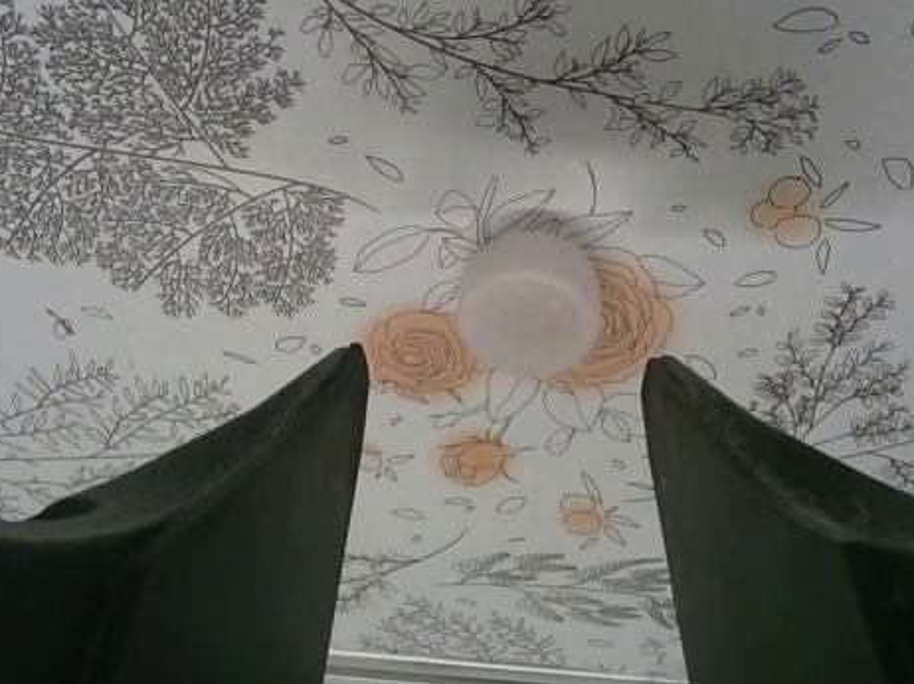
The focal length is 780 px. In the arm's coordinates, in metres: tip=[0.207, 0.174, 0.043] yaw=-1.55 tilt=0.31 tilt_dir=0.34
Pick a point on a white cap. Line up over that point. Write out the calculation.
White cap: at (529, 313)
Where the gripper would land: (516, 289)
Offset right in the picture ≈ 0.003 m
Offset up in the picture ≈ -0.005 m
Picture right, in the arm's axes = (cos(yaw), sin(yaw)) = (cos(-1.55), sin(-1.55)) = (0.021, -1.000)
Picture up, in the arm's axes = (-sin(yaw), cos(yaw)) = (1.000, 0.021)
Move = offset right * picture right + offset up * picture up = 0.003 * (0.021, -1.000) + (-0.005) * (1.000, 0.021) = (-0.005, -0.003) m
Goal = tip + move = (0.207, 0.174) + (-0.005, -0.003) = (0.202, 0.171) m
Distance to move = sqrt((-0.005)^2 + (-0.003)^2) = 0.006 m
Already lined up (within 0.02 m)? 0.006 < 0.02, so yes
